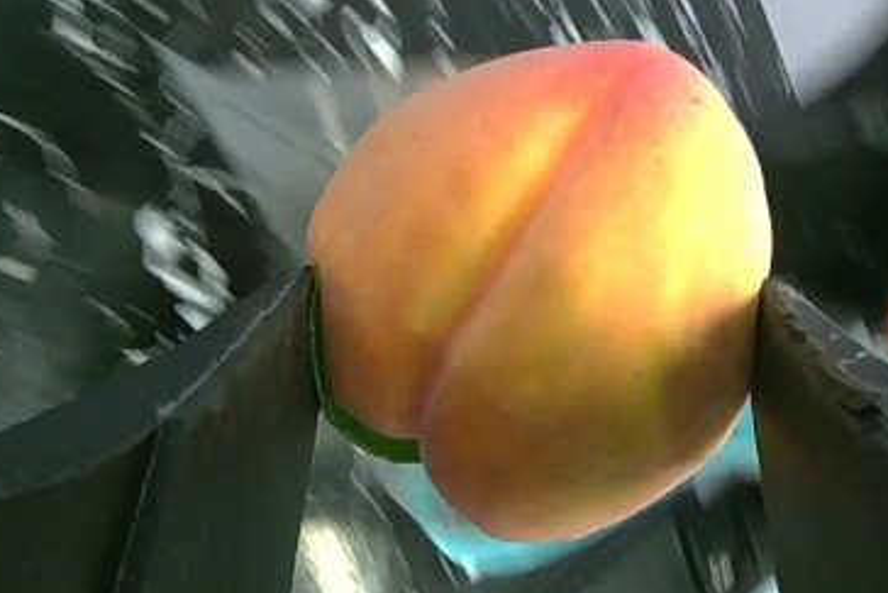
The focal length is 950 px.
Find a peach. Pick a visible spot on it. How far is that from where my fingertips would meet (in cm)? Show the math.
Where the fingertips would meet: at (540, 303), depth ≈ 14.9 cm
Peach: at (540, 242), depth ≈ 12.3 cm
Forward = object depth - fingertip depth = 12.3 - 14.9 = -2.6 cm
Right of the fingertips ≈ 0.0 cm
Down from the fingertips ≈ -1.1 cm
Straight-line distance = sqrt(forward^2 + right^2 + down^2) = sqrt((-2.6)^2 + 0.0^2 + (-1.1)^2) = 2.8 cm
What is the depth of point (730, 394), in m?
0.14
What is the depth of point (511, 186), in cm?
12.6
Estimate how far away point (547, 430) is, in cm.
12.3
